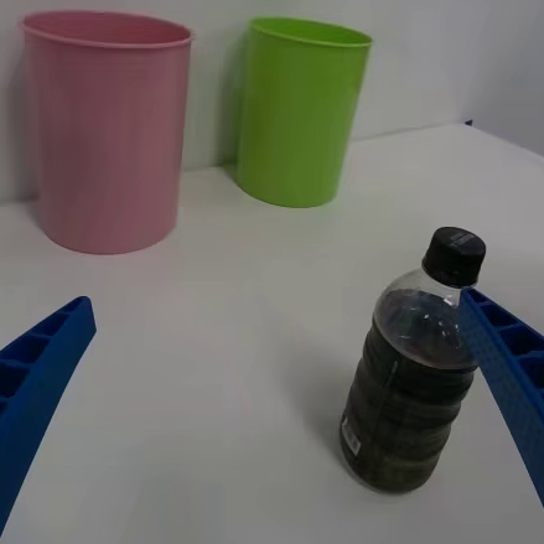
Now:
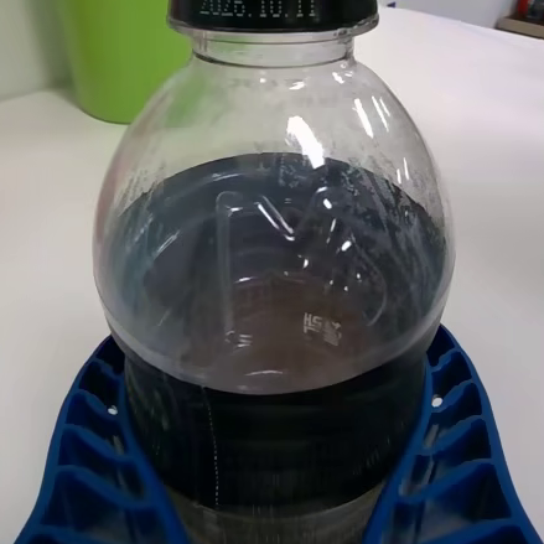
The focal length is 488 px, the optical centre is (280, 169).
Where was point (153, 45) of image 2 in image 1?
[300, 157]
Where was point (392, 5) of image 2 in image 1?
[469, 123]
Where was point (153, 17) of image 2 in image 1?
[304, 141]
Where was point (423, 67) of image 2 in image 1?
[483, 188]
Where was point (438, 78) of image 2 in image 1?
[493, 200]
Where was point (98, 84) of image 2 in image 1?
[258, 174]
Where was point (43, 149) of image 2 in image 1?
[220, 212]
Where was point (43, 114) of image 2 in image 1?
[216, 185]
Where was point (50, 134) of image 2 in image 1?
[223, 201]
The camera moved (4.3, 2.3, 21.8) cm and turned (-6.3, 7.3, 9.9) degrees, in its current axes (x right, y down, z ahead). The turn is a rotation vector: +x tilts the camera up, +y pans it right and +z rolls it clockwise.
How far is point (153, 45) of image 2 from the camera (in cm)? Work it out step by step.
Same point in image 1: (300, 157)
Lens distortion: small
With the camera's turn undone = (300, 157) rotated by (6.3, -7.3, -9.9) degrees = (231, 105)
Disparity in x = 231 - 153 = 78 px
Pixels from centre = 231 - 280 = -49 px
Depth = (focal length × move right - pixels from centre × move ahead) / disparity = (488 × 4.3 - (-49) × 21.8) / 78 = (2098.4 - (-1068.2)) / 78 = 3166.6 / 78 = 40.6 cm
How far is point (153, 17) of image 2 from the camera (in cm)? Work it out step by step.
Same point in image 1: (304, 141)
Lens distortion: small
With the camera's turn undone = (304, 141) rotated by (6.3, -7.3, -9.9) degrees = (232, 88)
Disparity in x = 232 - 153 = 79 px
Pixels from centre = 232 - 280 = -48 px
Depth = (focal length × move right - pixels from centre × move ahead) / disparity = (488 × 4.3 - (-48) × 21.8) / 79 = (2098.4 - (-1046.4)) / 79 = 3144.8 / 79 = 39.8 cm
